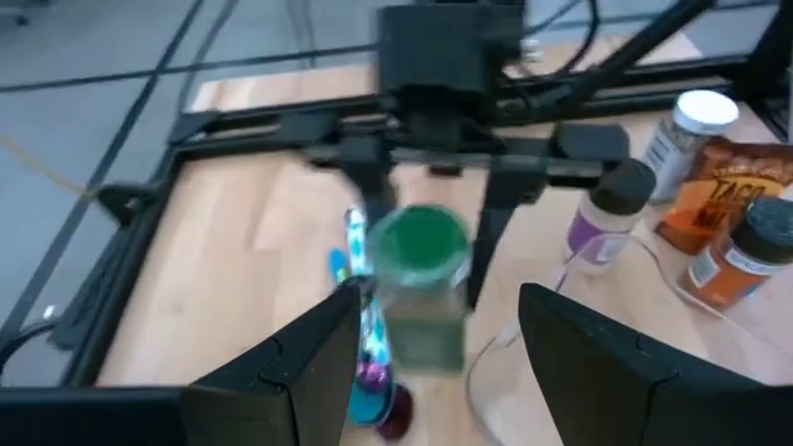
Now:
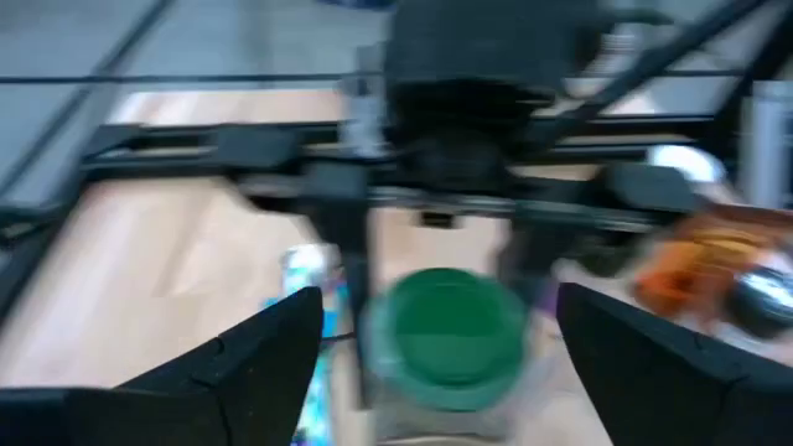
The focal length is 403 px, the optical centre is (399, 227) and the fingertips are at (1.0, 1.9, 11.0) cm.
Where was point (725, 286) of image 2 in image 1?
[740, 222]
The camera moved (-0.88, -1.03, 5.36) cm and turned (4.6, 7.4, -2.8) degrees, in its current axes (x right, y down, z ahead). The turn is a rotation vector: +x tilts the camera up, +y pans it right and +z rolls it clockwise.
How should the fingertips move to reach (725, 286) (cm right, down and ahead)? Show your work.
Same point in image 1: (740, 222)
Lens distortion: small
Corrected for the turn = (740, 222) rotated by (-4.6, -7.4, 2.8) degrees = (659, 267)
Parallax in x = 659 - 725 = -66 px
Pixels from centre = 659 - 399 = 260 px
Depth = (focal length × move right - pixels from centre × move ahead) / parallax = (403 × (-0.88) - 260 × 5.36) / (-66) = (-354.64 - 1393.6) / (-66) = -1748.24 / (-66) = 26.5 cm
Right of the camera ≈ 21.7 cm
Down from the camera ≈ 4.0 cm
Offset = (right, down, depth) - fingertips = (21.7, 4.0, 26.5) - (1.0, 1.9, 11.0) = (20.7, 2.1, 15.5) cm
Is that point where the fingertips would close? no
